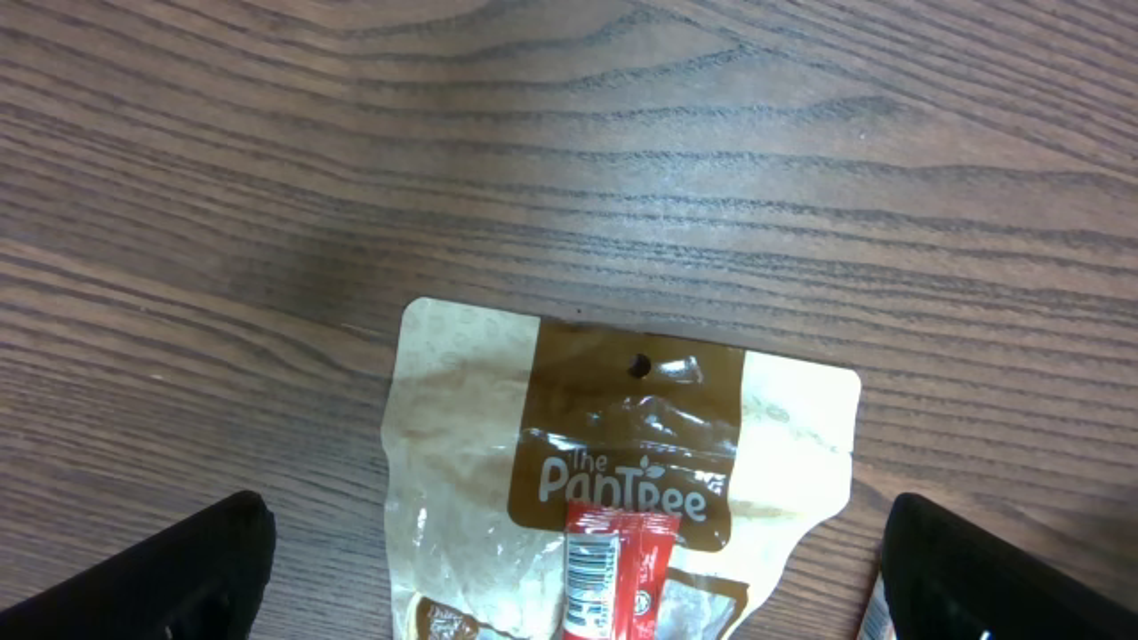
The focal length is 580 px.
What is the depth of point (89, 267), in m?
0.178
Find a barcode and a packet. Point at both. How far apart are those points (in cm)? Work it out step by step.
Barcode: at (591, 550), depth ≈ 17.2 cm
Packet: at (552, 411), depth ≈ 18.1 cm
Difference in the image plane ≈ 4.2 cm
Depth difference = 18.1 - 17.2 = 0.9 cm
Distance = √(difference in the image plane² + depth difference²) = √(4.2² + 0.9²) = 4.3 cm
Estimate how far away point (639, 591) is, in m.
0.174
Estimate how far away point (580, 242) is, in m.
0.186
